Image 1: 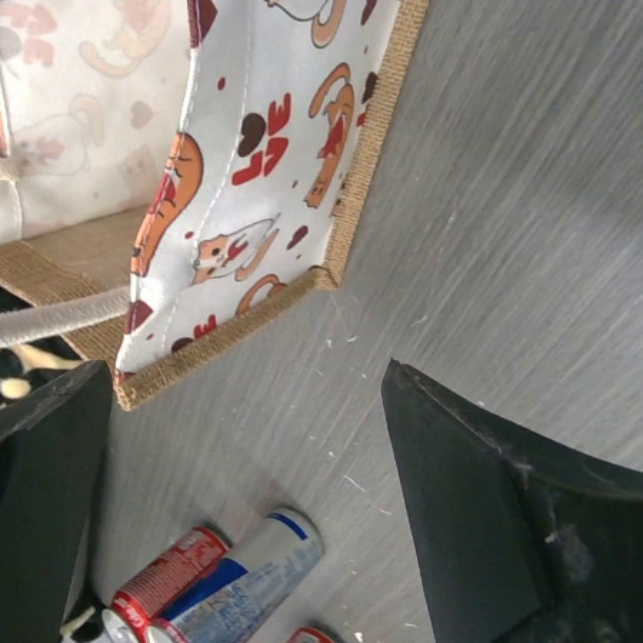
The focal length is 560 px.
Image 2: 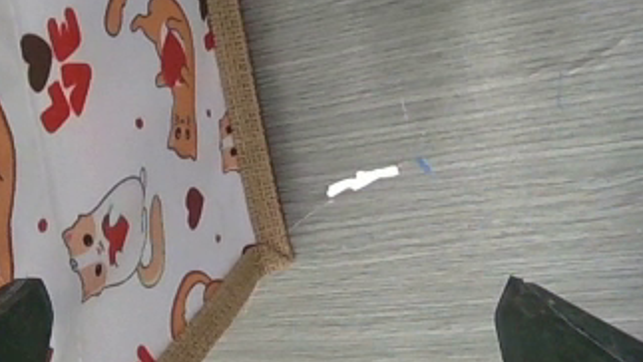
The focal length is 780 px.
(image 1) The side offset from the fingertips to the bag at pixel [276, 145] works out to one centimetre right.
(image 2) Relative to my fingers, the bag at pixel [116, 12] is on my left.
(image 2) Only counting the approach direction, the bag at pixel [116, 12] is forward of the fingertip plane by eleven centimetres.
